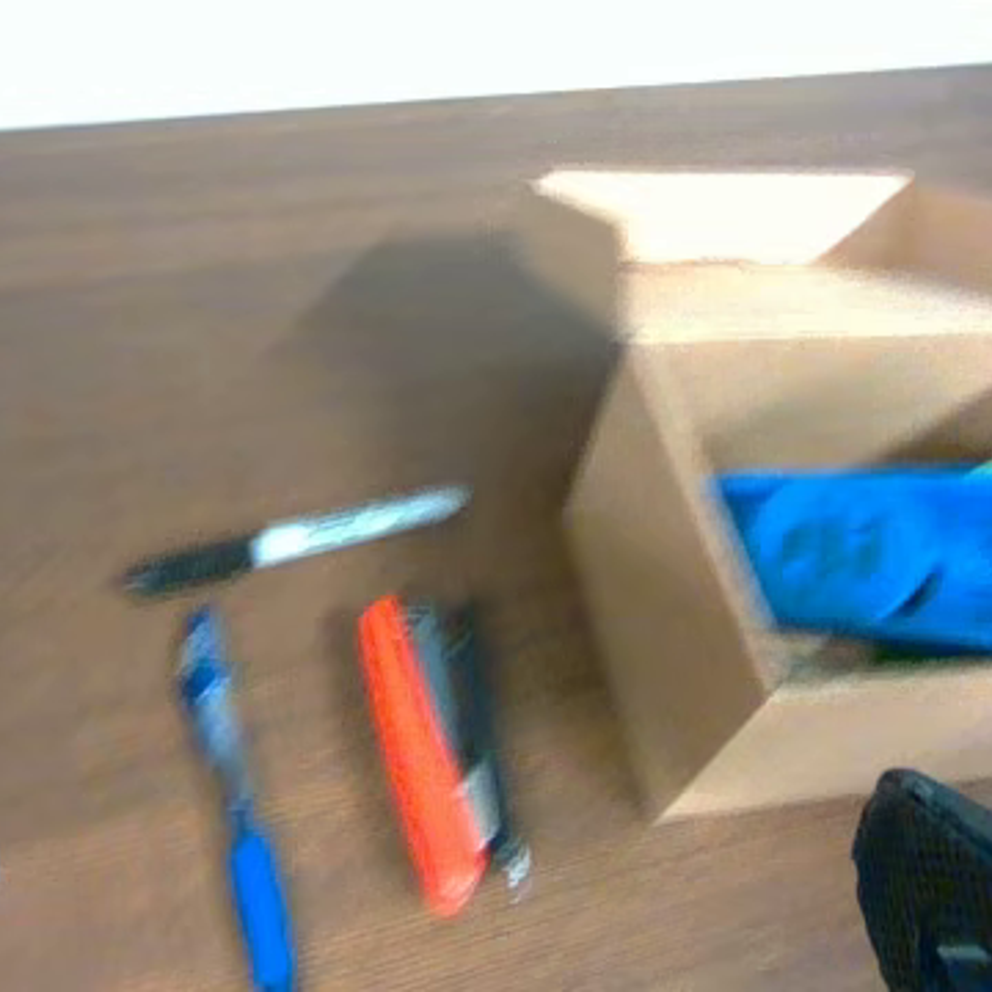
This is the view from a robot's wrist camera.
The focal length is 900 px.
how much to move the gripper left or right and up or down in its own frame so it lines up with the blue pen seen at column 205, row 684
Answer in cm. left by 7.9 cm and down by 12.3 cm
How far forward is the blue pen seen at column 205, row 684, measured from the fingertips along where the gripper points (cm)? approximately 18.0 cm
